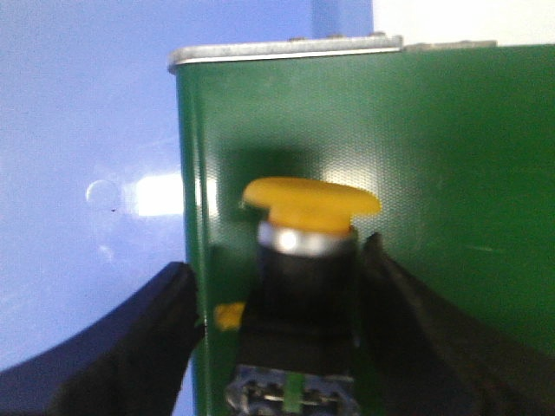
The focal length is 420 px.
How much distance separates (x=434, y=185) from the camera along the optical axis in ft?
0.49

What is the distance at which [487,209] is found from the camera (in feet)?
0.49

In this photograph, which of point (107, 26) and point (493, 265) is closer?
point (493, 265)

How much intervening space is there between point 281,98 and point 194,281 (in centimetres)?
7.0

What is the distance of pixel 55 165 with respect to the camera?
21.3cm

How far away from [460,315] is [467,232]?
0.07 m

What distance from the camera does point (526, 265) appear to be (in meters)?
0.15

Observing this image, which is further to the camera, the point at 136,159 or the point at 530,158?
the point at 136,159

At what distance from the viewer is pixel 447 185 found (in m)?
0.15

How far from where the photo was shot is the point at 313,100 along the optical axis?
5.87 inches

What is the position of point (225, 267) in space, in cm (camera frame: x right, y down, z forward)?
(-1.9, 2.8, 15.1)

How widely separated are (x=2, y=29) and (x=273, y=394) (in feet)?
0.71

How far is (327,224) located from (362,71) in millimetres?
65

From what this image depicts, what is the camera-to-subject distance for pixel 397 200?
0.15 m

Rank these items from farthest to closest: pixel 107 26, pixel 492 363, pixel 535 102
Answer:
1. pixel 107 26
2. pixel 535 102
3. pixel 492 363

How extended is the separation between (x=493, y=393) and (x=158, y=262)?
0.567ft

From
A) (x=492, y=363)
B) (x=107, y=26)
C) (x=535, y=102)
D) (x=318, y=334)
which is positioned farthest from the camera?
(x=107, y=26)

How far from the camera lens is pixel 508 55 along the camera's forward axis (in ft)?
0.49

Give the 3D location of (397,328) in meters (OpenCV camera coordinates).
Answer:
(0.027, 0.032, 0.098)

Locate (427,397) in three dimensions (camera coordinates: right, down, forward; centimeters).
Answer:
(2.9, 4.1, 8.4)

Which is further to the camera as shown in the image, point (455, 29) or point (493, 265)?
point (455, 29)

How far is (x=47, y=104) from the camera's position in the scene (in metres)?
0.21
